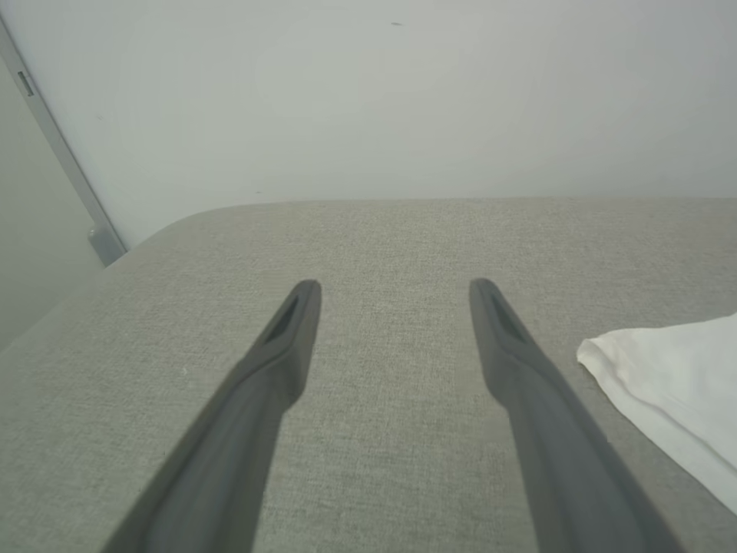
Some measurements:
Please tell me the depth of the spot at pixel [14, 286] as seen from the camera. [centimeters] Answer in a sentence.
Looking through the camera, the spot at pixel [14, 286] is about 63.3 cm away.
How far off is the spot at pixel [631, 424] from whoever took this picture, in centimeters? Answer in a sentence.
The spot at pixel [631, 424] is at a depth of 15.9 cm.
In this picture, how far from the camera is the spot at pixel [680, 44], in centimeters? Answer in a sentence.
The range from the camera to the spot at pixel [680, 44] is 39.4 cm.
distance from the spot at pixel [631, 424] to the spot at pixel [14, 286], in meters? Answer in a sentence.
The spot at pixel [14, 286] lies at a distance from the spot at pixel [631, 424] of about 0.835 m.
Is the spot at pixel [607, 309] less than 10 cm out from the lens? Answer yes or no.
no
